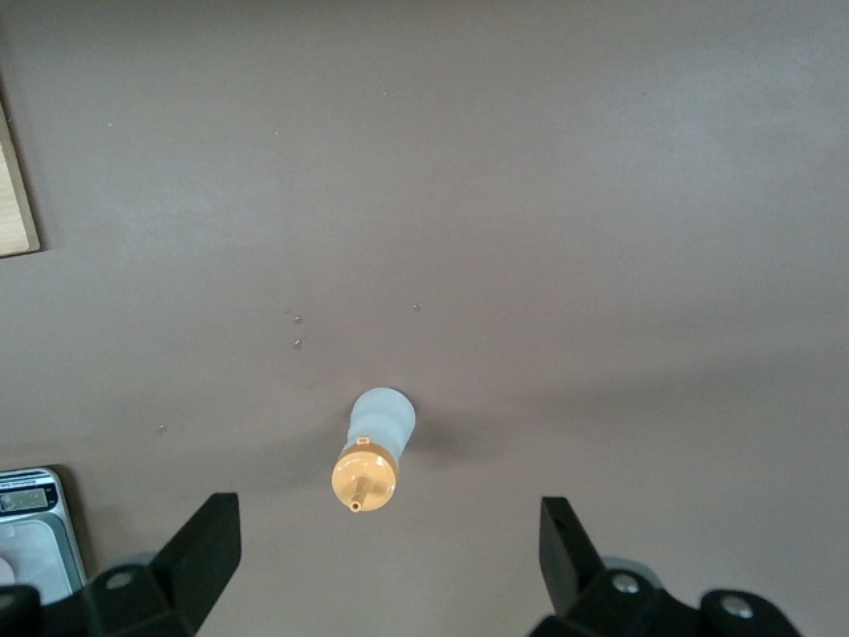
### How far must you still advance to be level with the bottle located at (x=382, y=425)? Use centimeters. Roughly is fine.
31

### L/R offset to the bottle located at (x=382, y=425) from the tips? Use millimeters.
left by 28

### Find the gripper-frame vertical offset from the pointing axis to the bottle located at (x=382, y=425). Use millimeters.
down by 74

